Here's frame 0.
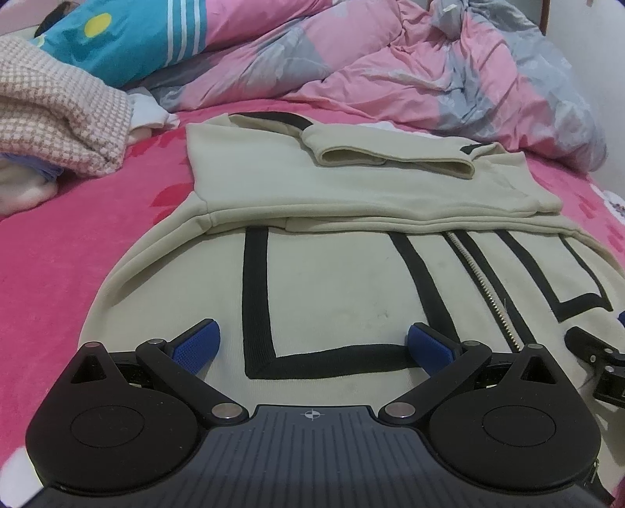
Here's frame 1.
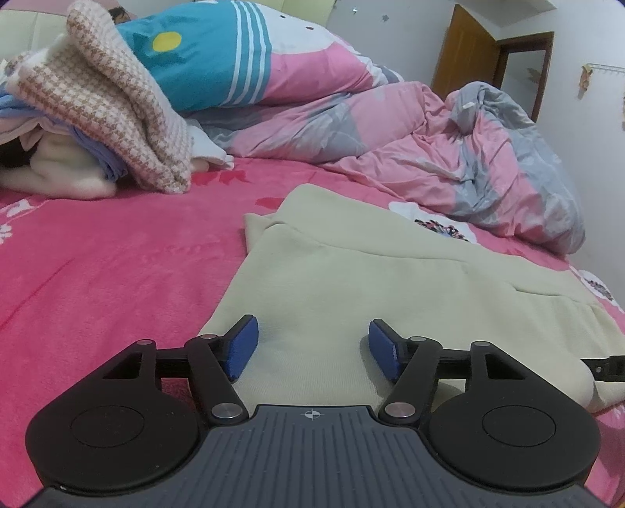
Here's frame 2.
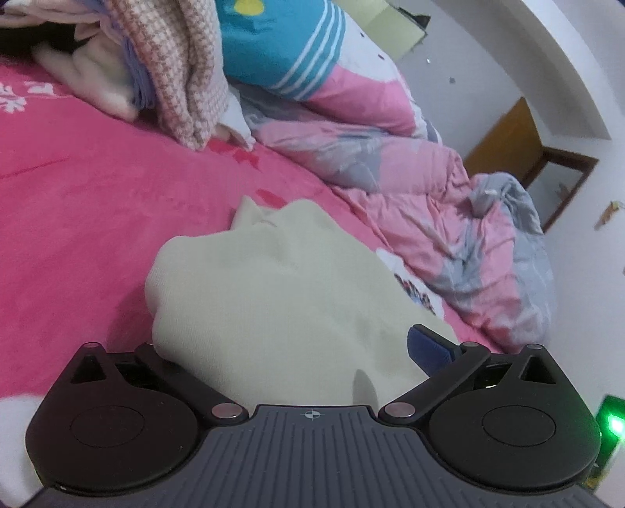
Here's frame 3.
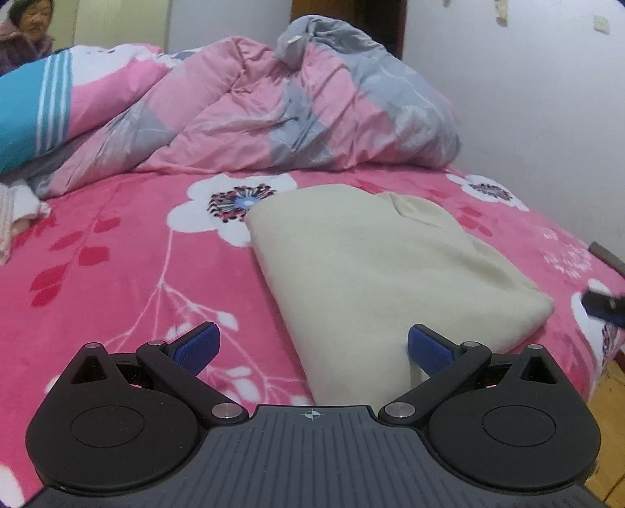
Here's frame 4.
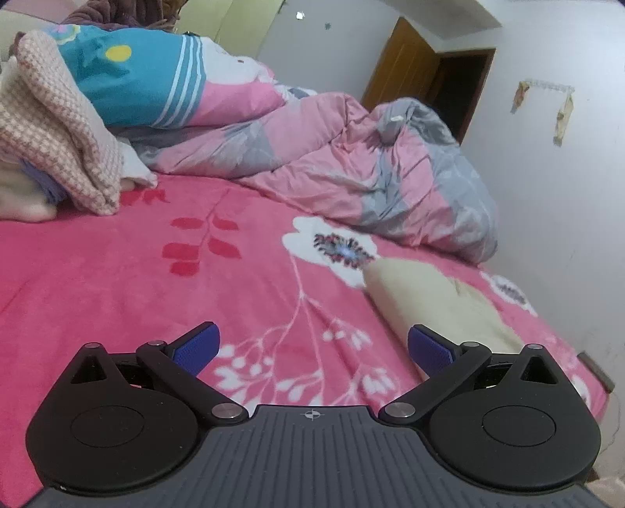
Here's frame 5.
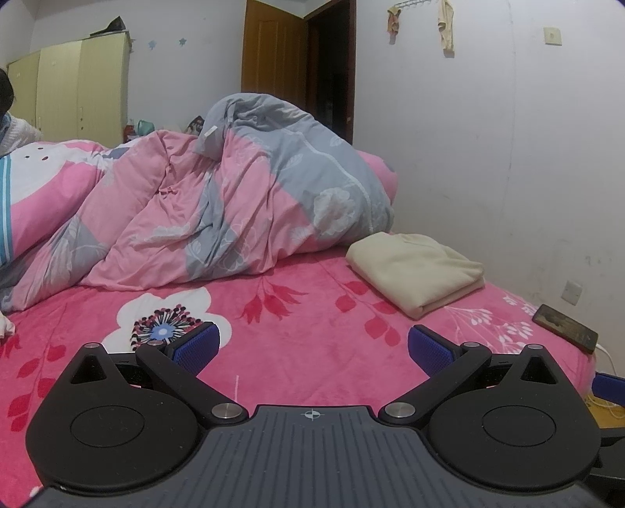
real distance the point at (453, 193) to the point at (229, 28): 224.7 centimetres
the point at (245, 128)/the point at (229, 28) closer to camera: the point at (245, 128)
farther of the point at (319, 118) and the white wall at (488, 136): the point at (319, 118)
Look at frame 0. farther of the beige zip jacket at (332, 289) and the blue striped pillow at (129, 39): the blue striped pillow
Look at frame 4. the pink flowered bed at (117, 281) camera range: 21.0 centimetres
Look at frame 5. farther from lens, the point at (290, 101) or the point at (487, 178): the point at (290, 101)
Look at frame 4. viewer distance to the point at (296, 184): 63.3 centimetres
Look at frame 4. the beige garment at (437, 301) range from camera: 32.2 centimetres
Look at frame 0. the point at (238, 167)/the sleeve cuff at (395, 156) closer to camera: the point at (238, 167)
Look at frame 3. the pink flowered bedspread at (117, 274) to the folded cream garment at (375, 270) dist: 24.9 centimetres
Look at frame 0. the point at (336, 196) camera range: 21.2 centimetres
